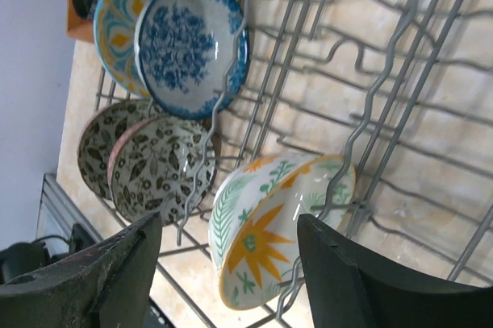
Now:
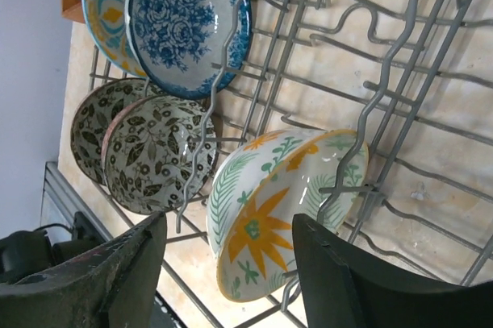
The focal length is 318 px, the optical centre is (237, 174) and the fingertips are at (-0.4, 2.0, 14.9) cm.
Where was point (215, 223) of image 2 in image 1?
[218, 237]
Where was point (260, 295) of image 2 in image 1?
[256, 304]
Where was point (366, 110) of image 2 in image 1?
[352, 138]
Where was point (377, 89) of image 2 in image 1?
[361, 119]
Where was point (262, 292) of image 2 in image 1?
[258, 302]
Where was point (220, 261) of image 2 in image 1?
[222, 272]
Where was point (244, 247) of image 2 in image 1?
[241, 259]
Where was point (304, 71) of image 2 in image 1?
[298, 96]
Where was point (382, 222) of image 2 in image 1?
[368, 236]
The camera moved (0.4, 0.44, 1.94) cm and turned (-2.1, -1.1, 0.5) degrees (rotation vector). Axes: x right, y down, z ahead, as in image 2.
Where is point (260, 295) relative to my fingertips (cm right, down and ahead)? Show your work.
Match in image 1: (256, 304)
Lens distortion: small
With the camera's turn undone = (256, 304) rotated by (2.1, 1.1, -0.5) degrees = (263, 291)
Parallax in y = 291 - 295 = -4 px, too small to triangulate
Depth ~ 20.8 cm
Right of the camera = (x - centre x) * depth / focal length = (260 - 237) * 20.8 / 318 = 1.5 cm
Down from the camera = (y - centre y) * depth / focal length = (295 - 174) * 20.8 / 318 = 7.9 cm
Offset = (right, down, depth) - fingertips = (1.5, 7.9, 20.8) - (-0.4, 2.0, 14.9) = (1.9, 5.9, 5.9) cm
Between the fingers? no
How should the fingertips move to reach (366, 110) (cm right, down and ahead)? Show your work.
Match in image 1: (352, 138)
Lens distortion: small
With the camera's turn undone = (352, 138) rotated by (2.1, 1.1, -0.5) degrees = (359, 125)
Parallax in y = 125 - 110 = 15 px
Pixels from centre = 125 - 174 = -49 px
Depth = (focal length * move down - pixels from centre * move ahead) / parallax = (318 * 0.44 - (-49) * 1.94) / 15 = (139.92 - (-95.06)) / 15 = 234.98 / 15 = 15.7 cm
Right of the camera = (x - centre x) * depth / focal length = (366 - 237) * 15.7 / 318 = 6.4 cm
Down from the camera = (y - centre y) * depth / focal length = (110 - 174) * 15.7 / 318 = -3.2 cm
Offset = (right, down, depth) - fingertips = (6.4, -3.2, 15.7) - (-0.4, 2.0, 14.9) = (6.8, -5.2, 0.8) cm
Between the fingers? no
